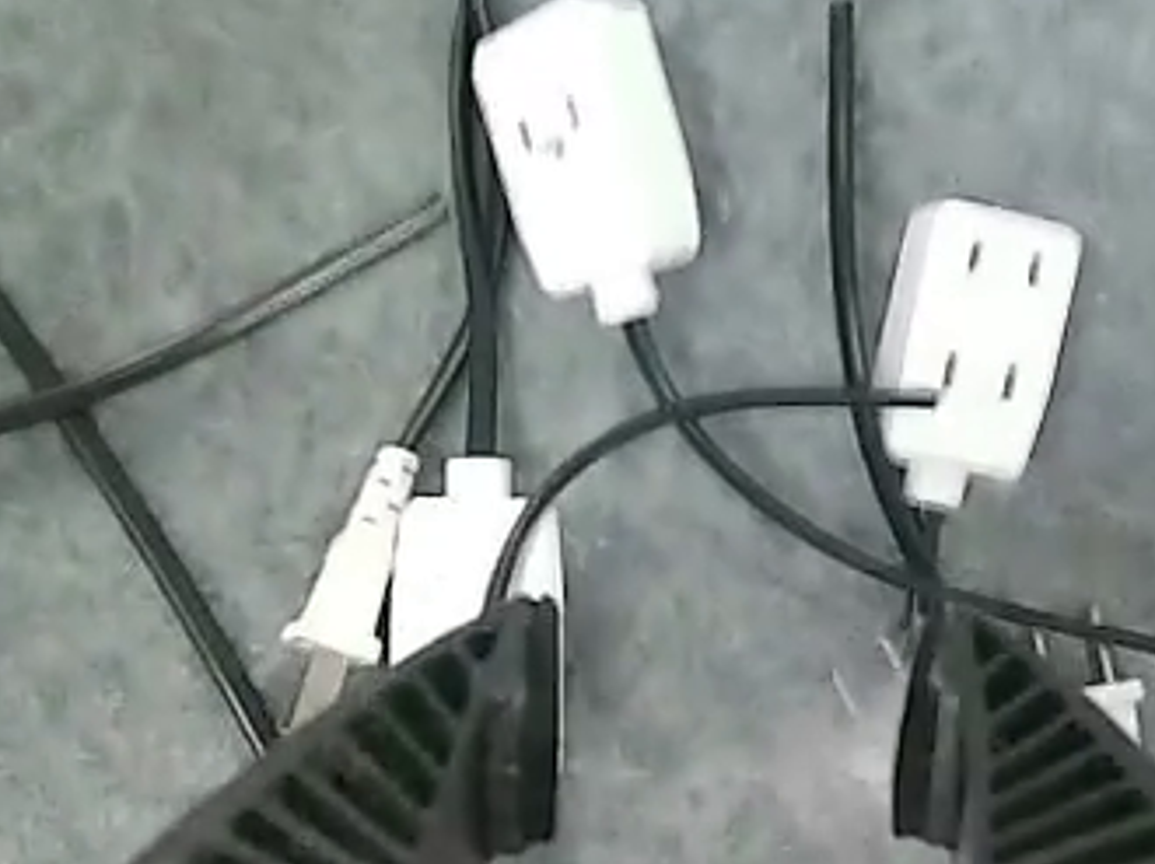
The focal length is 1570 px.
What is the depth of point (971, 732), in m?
0.115
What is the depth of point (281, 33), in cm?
29.9
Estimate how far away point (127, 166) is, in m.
0.289
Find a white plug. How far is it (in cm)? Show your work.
Position in the image: (575, 96)
Edges: (548, 5), (639, 318)
Apparent span = sqrt((639 - 548)^2 + (318 - 5)^2) = 326 px
Physical span: about 5.8 cm
Distance = focal length * physical span / apparent span = 1570 * 5.8 / 326 = 27.9 cm
